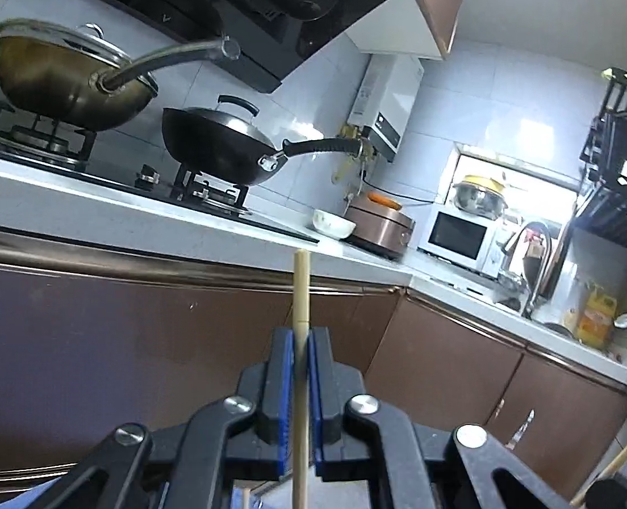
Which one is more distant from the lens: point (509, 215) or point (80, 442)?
point (509, 215)

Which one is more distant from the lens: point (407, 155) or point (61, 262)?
point (407, 155)

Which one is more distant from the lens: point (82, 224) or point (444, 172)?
point (444, 172)

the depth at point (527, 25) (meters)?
1.23 m

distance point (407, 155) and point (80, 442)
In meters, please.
1.78 m

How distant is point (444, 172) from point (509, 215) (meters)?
0.40 m

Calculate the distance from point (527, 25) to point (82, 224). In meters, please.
1.97 m

